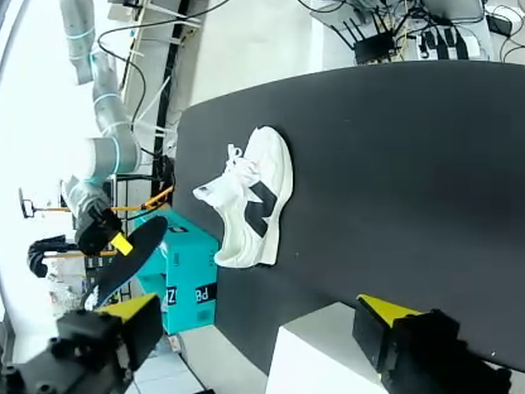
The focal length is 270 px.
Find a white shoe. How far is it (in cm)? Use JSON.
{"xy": [250, 196], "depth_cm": 49.4}
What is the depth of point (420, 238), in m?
0.32
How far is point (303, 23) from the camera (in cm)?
146.0
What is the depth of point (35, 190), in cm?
240.9
